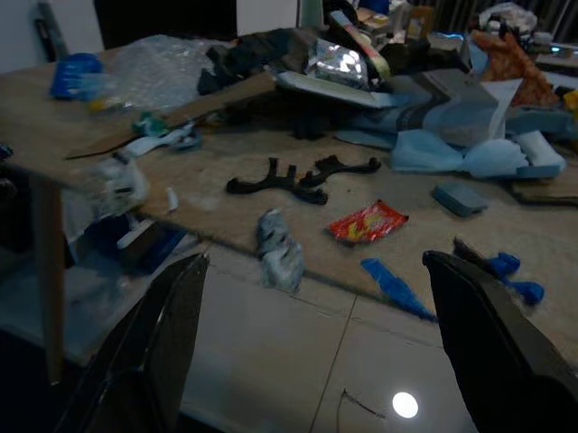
Determine the distance from point (103, 211) to the red wrapper at (368, 221). I need it in centimeters. Answer in JSON. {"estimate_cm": 23}
At what distance from the camera does the red wrapper at (368, 221) appear in centimeters? Answer in JSON. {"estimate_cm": 32}
Given point (445, 170) and point (163, 103), return the one closer to the camera. Answer in JSON. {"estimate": "point (445, 170)"}
Which is further into the scene, point (184, 155) or point (51, 281)? Answer in JSON. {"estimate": "point (51, 281)"}
How far is point (445, 170) located from point (51, 281) in centimeters? Answer in JSON. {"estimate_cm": 75}
Is point (103, 211) in front of point (177, 96), as seen from the camera? Answer in JSON. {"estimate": true}
Give me the depth of point (93, 108). I need it in centimeters. Answer in JSON. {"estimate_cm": 48}
